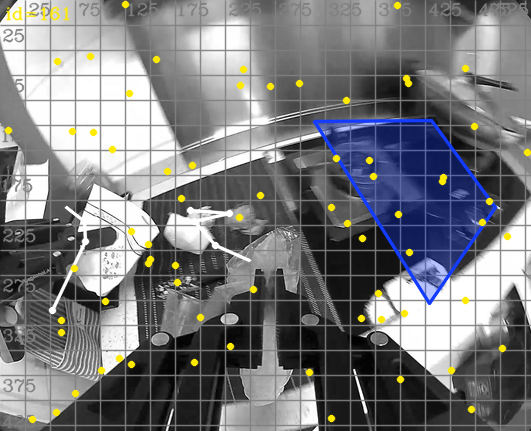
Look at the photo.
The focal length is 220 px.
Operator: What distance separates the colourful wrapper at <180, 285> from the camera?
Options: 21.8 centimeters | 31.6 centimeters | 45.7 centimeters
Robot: 31.6 centimeters
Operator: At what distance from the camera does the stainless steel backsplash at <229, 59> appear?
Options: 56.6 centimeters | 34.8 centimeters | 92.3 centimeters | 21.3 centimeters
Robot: 34.8 centimeters
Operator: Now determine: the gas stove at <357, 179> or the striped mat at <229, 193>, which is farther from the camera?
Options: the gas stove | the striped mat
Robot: the striped mat
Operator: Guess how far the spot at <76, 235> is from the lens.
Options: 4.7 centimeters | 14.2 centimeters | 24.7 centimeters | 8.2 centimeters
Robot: 14.2 centimeters
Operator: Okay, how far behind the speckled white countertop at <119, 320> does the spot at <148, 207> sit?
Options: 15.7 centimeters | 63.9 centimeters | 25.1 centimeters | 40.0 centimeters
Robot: 15.7 centimeters
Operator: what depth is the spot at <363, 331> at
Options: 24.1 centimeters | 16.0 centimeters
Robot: 24.1 centimeters
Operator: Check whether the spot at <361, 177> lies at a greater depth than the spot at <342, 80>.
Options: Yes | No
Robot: No
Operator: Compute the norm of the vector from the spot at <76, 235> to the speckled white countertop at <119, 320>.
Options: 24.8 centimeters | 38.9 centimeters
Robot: 24.8 centimeters
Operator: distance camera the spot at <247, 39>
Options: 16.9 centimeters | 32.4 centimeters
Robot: 32.4 centimeters
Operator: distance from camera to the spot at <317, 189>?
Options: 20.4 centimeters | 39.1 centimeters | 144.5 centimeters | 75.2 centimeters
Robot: 39.1 centimeters
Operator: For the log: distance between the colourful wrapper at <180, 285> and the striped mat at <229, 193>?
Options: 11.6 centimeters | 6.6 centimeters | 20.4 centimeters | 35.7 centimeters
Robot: 20.4 centimeters
